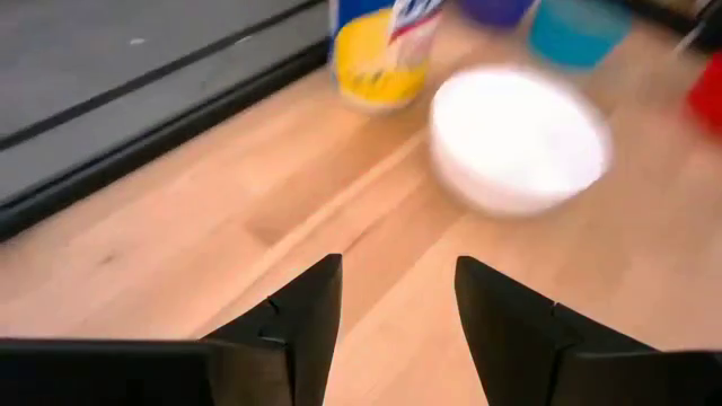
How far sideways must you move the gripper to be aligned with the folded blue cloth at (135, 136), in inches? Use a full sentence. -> The camera can't see the folded blue cloth from here.
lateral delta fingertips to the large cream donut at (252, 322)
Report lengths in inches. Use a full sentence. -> I can't spot any large cream donut.
